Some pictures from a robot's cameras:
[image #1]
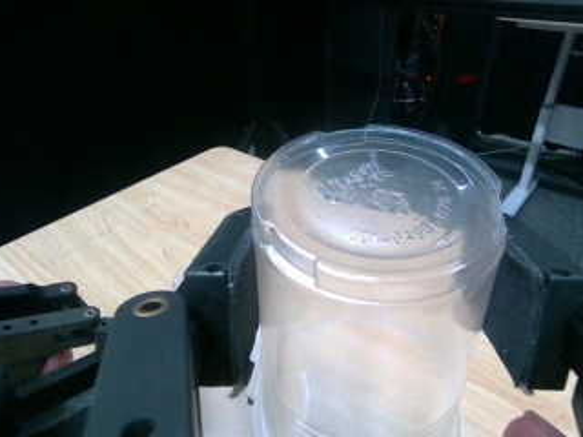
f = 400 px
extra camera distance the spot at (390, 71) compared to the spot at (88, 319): 127.3 cm
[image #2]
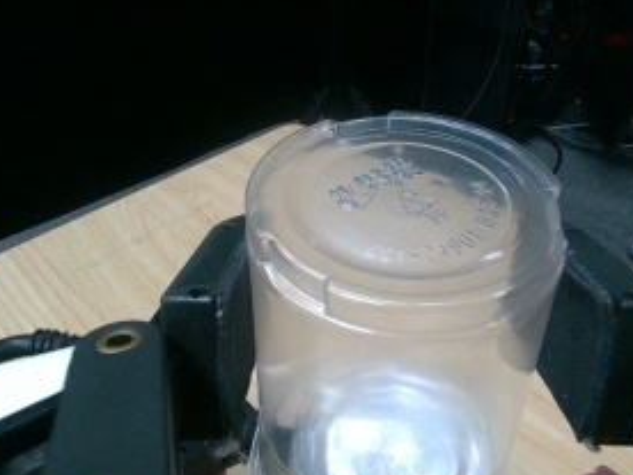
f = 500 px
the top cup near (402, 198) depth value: 8.5 cm
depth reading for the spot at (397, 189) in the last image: 8.6 cm
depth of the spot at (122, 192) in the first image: 62.4 cm
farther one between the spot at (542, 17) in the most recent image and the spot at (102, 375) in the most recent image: the spot at (542, 17) in the most recent image
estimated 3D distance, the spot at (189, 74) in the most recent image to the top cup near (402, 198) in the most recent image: 116.6 cm
